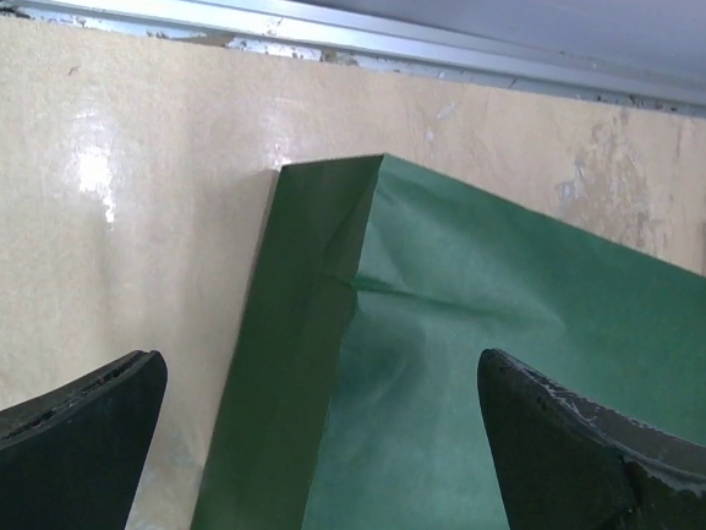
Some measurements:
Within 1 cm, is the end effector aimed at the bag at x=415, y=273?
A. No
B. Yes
A. No
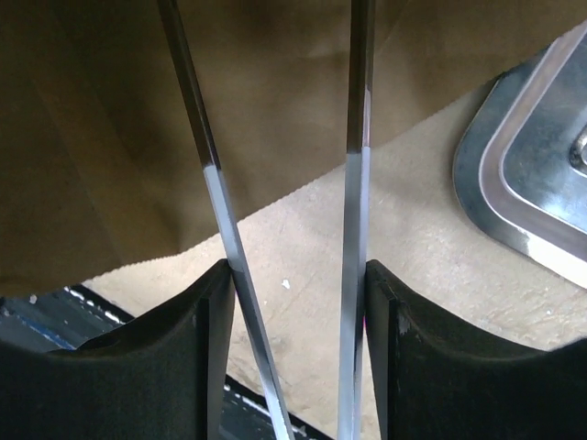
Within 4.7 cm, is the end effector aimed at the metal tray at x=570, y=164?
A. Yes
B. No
B. No
